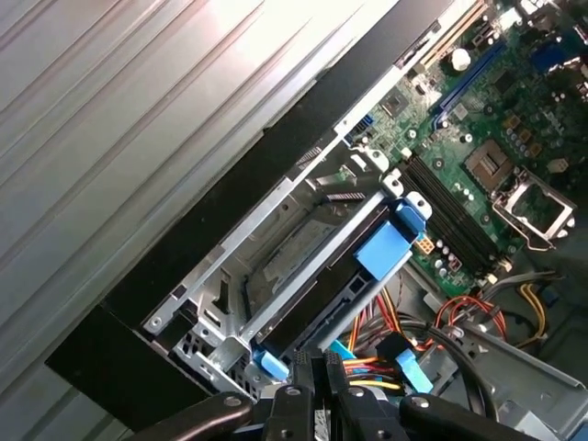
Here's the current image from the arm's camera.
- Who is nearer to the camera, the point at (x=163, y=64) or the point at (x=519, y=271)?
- the point at (x=163, y=64)
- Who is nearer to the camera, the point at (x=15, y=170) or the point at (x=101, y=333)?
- the point at (x=101, y=333)
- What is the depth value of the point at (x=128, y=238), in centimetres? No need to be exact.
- Somewhere near 32 cm.
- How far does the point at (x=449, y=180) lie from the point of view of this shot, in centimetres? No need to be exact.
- It's about 35 cm away.
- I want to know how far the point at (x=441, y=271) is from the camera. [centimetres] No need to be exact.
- 35 cm, roughly.
